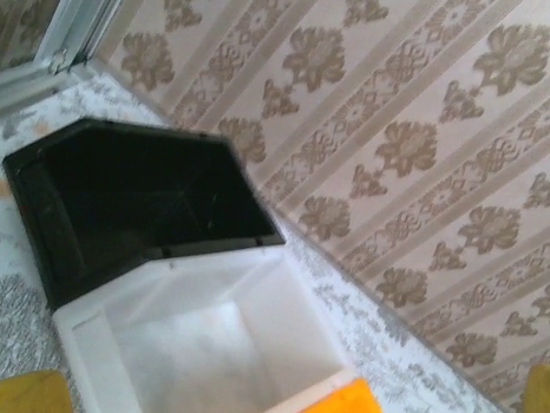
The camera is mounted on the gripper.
Q: distance between the white bin near 194,352 and the black bin near 115,196? Use inches. Just the number. Answer: 6.0
Quick question, how long is the black bin near 115,196? Use inches. Just the number. Answer: 7.1
what is distance of the black bin near 115,196 to the camera
Use inches. Just the number. Answer: 15.8
